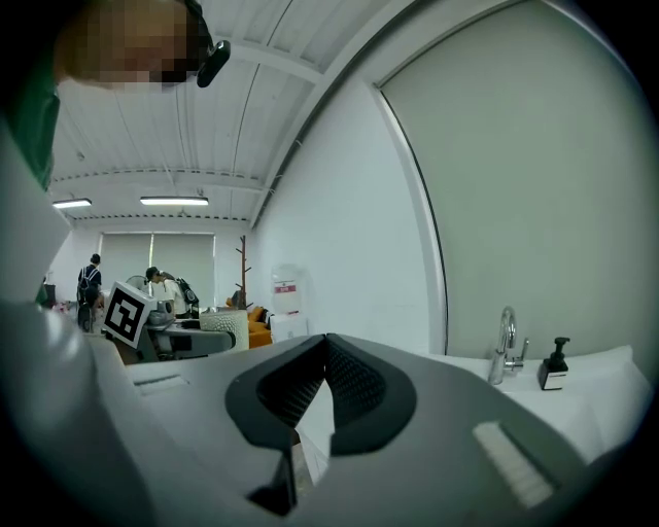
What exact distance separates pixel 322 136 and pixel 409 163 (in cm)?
123.1

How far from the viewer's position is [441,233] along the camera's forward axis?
2.522 feet

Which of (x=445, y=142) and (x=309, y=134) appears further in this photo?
(x=309, y=134)

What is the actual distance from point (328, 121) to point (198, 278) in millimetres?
5077

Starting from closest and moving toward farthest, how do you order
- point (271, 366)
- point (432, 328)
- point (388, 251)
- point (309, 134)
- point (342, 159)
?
point (271, 366)
point (432, 328)
point (388, 251)
point (342, 159)
point (309, 134)

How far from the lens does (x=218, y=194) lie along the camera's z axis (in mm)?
3045

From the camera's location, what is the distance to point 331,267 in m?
1.378

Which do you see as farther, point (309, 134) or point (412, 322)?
point (309, 134)

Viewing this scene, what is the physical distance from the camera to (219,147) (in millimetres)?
1905

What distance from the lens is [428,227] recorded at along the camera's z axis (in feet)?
2.293

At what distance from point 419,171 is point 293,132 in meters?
1.832

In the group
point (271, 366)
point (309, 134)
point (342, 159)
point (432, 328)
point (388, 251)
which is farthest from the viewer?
point (309, 134)

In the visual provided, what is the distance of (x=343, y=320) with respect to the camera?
4.033 feet

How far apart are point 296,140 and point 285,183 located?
28.13 inches

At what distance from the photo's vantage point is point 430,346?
66.3cm

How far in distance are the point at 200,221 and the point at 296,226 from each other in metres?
4.053

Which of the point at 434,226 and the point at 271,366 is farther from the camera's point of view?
the point at 434,226

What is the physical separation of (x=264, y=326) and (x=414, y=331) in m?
2.733

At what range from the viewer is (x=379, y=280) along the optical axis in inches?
37.50

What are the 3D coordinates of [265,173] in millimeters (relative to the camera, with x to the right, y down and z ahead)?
(-1265, -1752, 2783)

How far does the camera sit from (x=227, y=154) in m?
2.093

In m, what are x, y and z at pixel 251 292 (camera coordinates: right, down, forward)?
(-2.197, 0.948, 4.188)

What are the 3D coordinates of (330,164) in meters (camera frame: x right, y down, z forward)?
(0.022, -0.944, 1.388)
